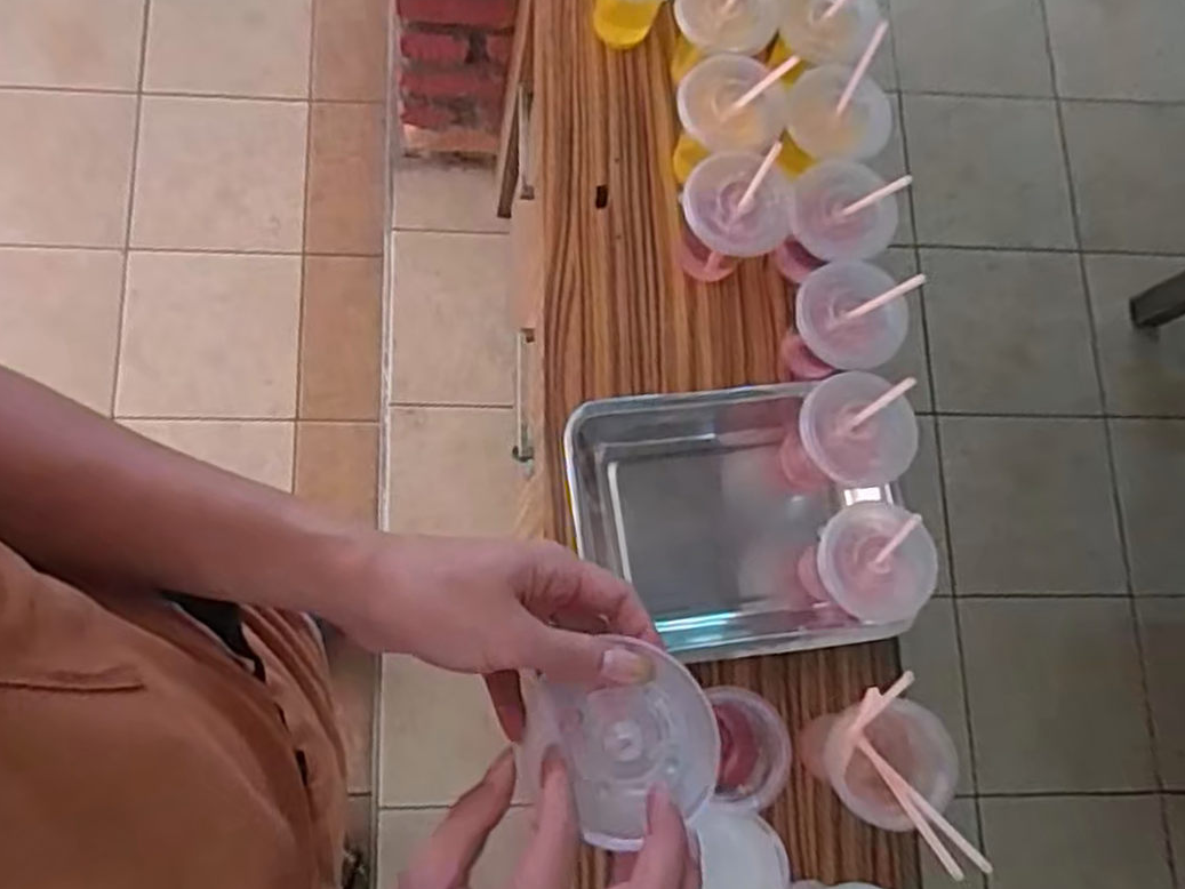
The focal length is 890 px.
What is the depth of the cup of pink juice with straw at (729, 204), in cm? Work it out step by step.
Endpoints: (716, 153), (716, 280)
Actual size ≈ 10.9 cm
Size in the image = 280 − 153 = 127 px
Distance = focal length × actual size ÷ size in the image = 890 × 10.9 ÷ 127 = 76.4 cm
